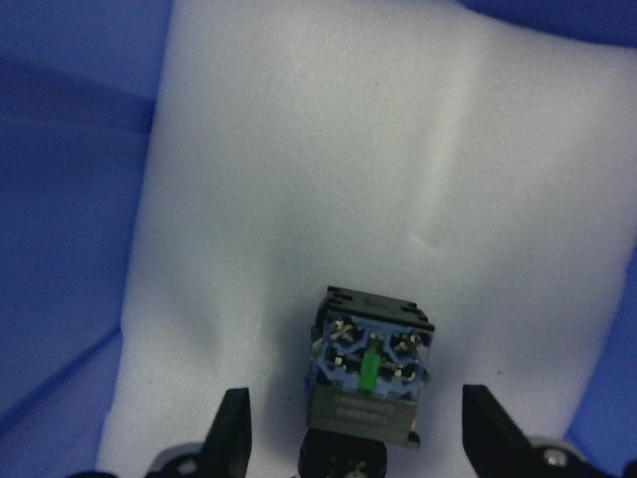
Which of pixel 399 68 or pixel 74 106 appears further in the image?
pixel 399 68

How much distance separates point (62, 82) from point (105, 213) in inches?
1.79

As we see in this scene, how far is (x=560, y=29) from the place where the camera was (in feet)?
0.498

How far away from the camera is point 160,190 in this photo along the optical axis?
16.3cm

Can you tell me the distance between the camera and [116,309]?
16.7 centimetres

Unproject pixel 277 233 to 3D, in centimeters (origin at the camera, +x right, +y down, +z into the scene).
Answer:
(-1.6, -0.2, 16.6)

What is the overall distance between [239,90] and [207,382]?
0.355 ft

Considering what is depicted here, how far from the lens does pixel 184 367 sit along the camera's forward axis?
17.5 cm

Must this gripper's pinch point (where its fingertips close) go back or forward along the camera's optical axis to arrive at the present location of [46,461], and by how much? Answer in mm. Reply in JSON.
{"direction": "back", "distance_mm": 20}

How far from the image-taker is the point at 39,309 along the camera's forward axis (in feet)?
0.396

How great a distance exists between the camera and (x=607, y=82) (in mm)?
154

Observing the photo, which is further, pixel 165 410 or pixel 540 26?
pixel 165 410

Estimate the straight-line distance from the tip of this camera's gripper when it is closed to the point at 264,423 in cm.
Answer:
4.1

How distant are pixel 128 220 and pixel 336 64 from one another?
0.089 m

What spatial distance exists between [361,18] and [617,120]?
9.3 centimetres

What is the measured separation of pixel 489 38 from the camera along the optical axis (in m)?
0.153

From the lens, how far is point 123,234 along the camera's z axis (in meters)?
0.159

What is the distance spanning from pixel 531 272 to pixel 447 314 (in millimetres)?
33

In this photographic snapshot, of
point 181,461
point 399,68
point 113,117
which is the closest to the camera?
point 181,461

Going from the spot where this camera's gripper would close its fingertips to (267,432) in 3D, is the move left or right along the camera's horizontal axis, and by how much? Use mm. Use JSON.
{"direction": "left", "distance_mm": 32}

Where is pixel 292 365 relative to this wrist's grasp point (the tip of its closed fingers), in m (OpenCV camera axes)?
(-0.022, -0.010, 0.015)

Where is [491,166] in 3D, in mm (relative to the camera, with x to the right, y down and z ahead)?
(59, -25, 160)

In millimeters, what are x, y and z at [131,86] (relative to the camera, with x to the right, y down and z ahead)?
(-57, -46, 140)

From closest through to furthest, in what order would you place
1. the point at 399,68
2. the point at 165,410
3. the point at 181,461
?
the point at 181,461 → the point at 399,68 → the point at 165,410

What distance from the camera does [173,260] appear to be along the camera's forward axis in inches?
6.61

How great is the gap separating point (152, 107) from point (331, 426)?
11.9 centimetres
